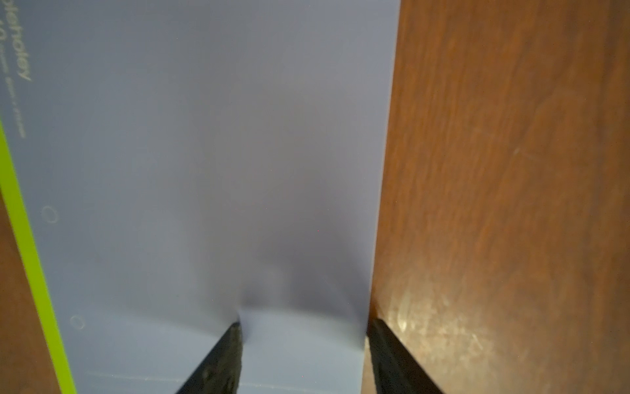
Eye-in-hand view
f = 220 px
**Question:** Of pixel 193,33 and pixel 446,356, which lies nearer to the camera? Tell me briefly.
**Answer:** Of pixel 193,33 and pixel 446,356, nearest the camera position is pixel 193,33.

**Question:** how about the cover at 204,153, is it farther than 45 millimeters from the camera
**Answer:** yep

**Question:** What is the true 3D distance from pixel 193,33 to the cover at 204,153? Tell me briefly.
**Answer:** The vector from pixel 193,33 to the cover at 204,153 has a length of 38 millimeters.

**Question:** closer to camera: pixel 501,373 or pixel 353,52? Tell me briefly.
**Answer:** Of pixel 353,52 and pixel 501,373, the one nearer the lens is pixel 353,52.

**Question:** Need depth of pixel 287,142 from the camera. Tell me briefly.
**Answer:** Along the camera's viewing axis, pixel 287,142 is 83 millimeters out.

**Question:** Give me the range from the camera to pixel 224,173. Tell me briefly.
**Answer:** The camera is separated from pixel 224,173 by 87 millimeters.

**Question:** Is pixel 295,154 more than 150 millimeters from where the picture was taken?
**Answer:** nope

**Question:** Judging from the image, how far is pixel 295,154 from pixel 353,52? Tell me briefly.
**Answer:** The estimated distance from pixel 353,52 to pixel 295,154 is 38 millimeters.

